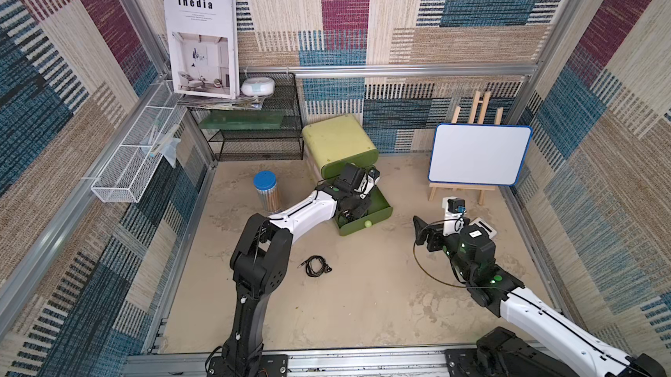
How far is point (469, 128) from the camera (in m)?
0.939
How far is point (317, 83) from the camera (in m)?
1.018
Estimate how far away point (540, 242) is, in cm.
100.2
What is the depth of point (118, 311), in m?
0.750
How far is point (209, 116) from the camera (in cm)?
103.1
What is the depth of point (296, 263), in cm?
93.7
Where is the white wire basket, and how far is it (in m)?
(125, 175), 0.720 m
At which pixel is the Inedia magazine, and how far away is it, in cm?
(201, 70), 82.3 cm
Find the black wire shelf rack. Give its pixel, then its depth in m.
(266, 133), 1.171 m
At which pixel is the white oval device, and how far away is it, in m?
(254, 86), 0.882 m
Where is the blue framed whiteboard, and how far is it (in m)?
(461, 153), 0.980 m
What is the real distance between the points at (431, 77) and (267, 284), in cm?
85.4
